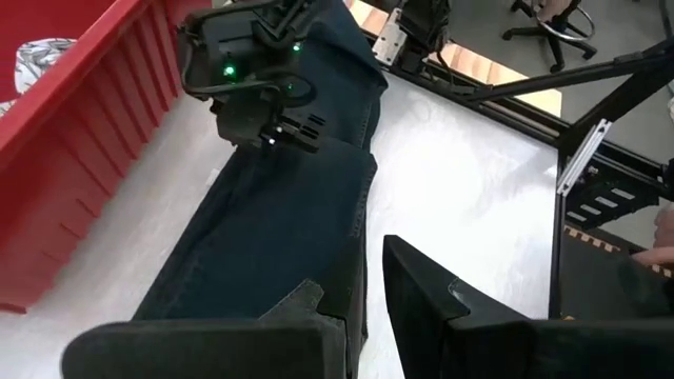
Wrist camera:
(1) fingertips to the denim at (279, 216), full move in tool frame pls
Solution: Left by 9.8 centimetres, down by 14.2 centimetres, forward by 35.0 centimetres
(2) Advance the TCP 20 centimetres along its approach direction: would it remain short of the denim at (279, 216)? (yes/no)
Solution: Yes
